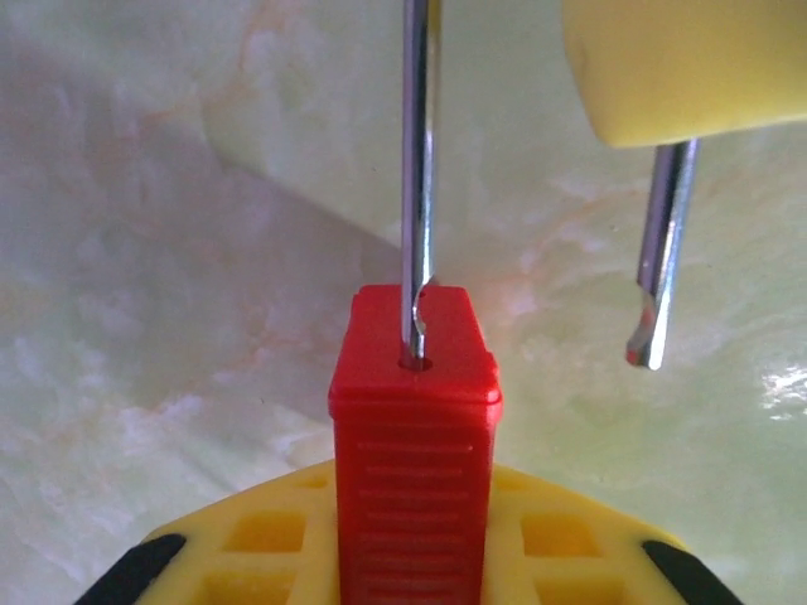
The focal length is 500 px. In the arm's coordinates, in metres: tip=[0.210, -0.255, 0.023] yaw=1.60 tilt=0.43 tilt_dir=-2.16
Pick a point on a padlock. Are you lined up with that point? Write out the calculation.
Padlock: at (414, 429)
Spot straight below the gripper: (429, 427)
Gap right in the picture ≈ 0.012 m (measured parallel to the ground, though from here the point appears left of the landing spot)
Gap up in the picture ≈ 0.025 m
Picture right, in the arm's axes = (cos(yaw), sin(yaw)) = (cos(1.60), sin(1.60)) = (-0.029, 1.000)
Picture up, in the arm's axes = (-sin(yaw), cos(yaw)) = (-1.000, -0.029)
Move = gap right × picture right + gap up × picture up = 0.012 × (-0.029, 1.000) + 0.025 × (-1.000, -0.029) = (-0.025, 0.011) m
Goal = tip + move = (0.210, -0.255) + (-0.025, 0.011) = (0.185, -0.244) m
Distance to move = √((-0.025)² + 0.011²) = 0.027 m
Lined up (within 0.02 m)? 0.027 ≥ 0.02, so no
